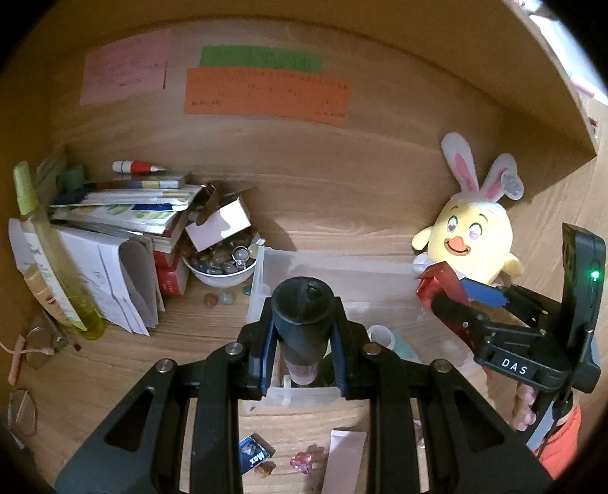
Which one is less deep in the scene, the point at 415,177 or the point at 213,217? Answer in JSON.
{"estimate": "point at 213,217"}

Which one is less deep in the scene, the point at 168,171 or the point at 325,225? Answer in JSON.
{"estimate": "point at 168,171"}

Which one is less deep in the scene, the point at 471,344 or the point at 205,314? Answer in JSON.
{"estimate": "point at 471,344"}

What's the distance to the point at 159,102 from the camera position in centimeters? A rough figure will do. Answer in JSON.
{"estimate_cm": 21}

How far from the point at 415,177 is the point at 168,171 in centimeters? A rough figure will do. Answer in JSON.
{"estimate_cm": 36}

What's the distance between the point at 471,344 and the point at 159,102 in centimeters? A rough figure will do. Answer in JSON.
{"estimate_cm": 40}

